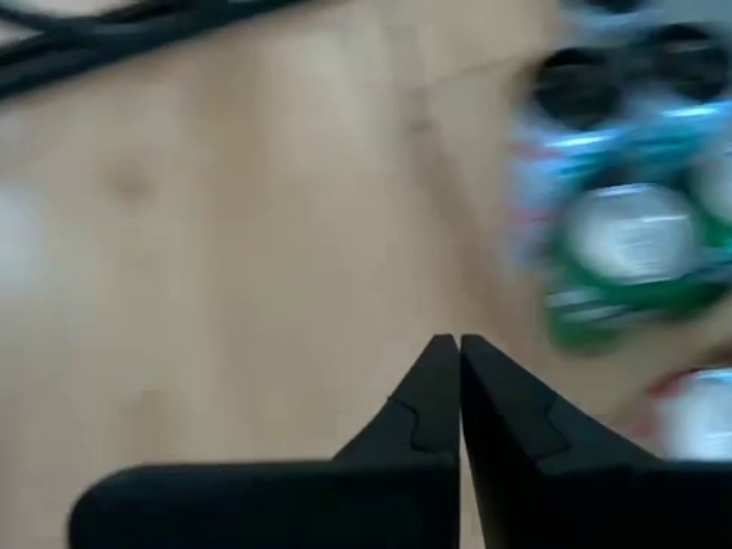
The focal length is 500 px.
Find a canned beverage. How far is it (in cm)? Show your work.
Position in the image: (626, 244)
Edge pixels: (552, 256), (687, 278)
Apparent size = √((687 − 552)² + (278 − 256)²) = 137 px
Real size ≈ 6.3 cm
Depth = focal length × real size / apparent size = 500 × 6.3 / 137 = 23.0 cm
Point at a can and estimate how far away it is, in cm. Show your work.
Position in the image: (571, 128)
Edge pixels: (514, 154), (610, 159)
Apparent size = √((610 − 514)² + (159 − 154)²) = 96 px
Real size ≈ 4.8 cm
Depth = focal length × real size / apparent size = 500 × 4.8 / 96 = 25.0 cm
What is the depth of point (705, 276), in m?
0.267
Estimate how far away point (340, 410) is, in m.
0.385
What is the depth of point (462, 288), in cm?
41.7
